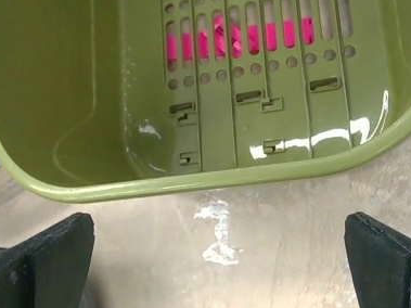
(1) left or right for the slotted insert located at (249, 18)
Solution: Right.
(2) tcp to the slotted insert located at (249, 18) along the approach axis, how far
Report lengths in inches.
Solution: 10.6 in.
